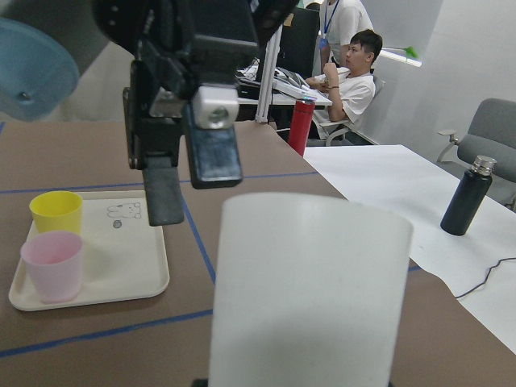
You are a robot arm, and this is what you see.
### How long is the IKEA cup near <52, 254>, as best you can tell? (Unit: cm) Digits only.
9.6

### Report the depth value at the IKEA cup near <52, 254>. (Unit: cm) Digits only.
53.2

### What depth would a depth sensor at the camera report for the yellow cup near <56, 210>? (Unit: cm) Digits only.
58.7

